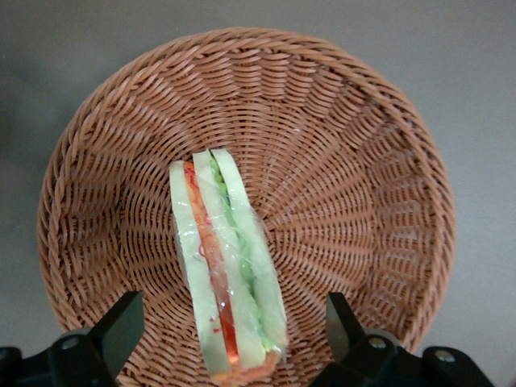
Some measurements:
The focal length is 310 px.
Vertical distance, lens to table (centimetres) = 27.0
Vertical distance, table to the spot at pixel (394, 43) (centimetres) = 0.0
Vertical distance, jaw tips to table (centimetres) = 11.3
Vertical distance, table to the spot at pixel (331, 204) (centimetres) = 2.1
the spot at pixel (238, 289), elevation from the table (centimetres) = 10.4
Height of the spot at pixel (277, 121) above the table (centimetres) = 1.5
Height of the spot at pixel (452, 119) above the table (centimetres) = 0.0
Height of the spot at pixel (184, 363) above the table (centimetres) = 2.7
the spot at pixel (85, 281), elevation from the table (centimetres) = 3.8
